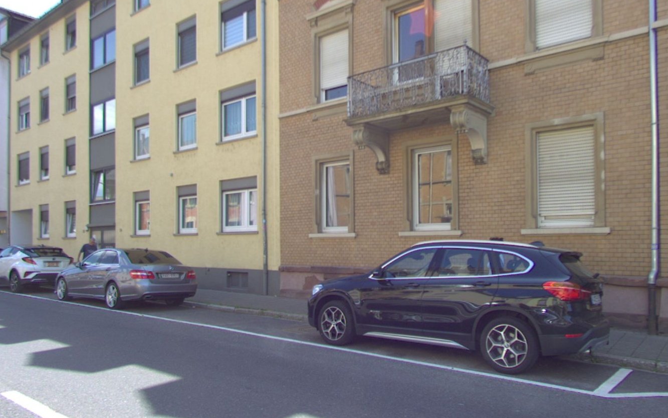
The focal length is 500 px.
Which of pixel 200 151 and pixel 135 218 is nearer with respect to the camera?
pixel 200 151

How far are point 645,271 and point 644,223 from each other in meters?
0.79

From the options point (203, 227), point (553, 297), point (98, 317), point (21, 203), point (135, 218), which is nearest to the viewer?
point (553, 297)

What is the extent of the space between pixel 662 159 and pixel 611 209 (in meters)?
1.07

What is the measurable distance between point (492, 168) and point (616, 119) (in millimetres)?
2258

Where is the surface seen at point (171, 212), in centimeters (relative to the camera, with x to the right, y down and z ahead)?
(-563, 13, 1725)

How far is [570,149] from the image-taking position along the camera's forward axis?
937 cm

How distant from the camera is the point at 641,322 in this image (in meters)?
8.35

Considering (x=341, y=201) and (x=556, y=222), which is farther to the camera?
(x=341, y=201)

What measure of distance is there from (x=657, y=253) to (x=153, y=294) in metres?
9.99

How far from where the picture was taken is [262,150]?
1443 cm

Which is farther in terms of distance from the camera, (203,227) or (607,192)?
(203,227)

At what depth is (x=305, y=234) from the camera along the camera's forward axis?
13.2 m

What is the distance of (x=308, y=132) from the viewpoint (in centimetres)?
1333

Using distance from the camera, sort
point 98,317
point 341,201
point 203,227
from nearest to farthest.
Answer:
point 98,317 → point 341,201 → point 203,227

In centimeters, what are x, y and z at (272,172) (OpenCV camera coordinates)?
(-172, -100, 1414)

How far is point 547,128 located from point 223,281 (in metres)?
10.1

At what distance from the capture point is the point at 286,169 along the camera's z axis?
13.8m

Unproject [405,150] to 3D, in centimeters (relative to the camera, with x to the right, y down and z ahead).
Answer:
(160, -128, 1139)

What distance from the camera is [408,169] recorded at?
11.3 m

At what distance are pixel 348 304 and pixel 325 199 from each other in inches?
225

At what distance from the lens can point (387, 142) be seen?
38.2ft

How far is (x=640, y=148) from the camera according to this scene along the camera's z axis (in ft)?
28.1
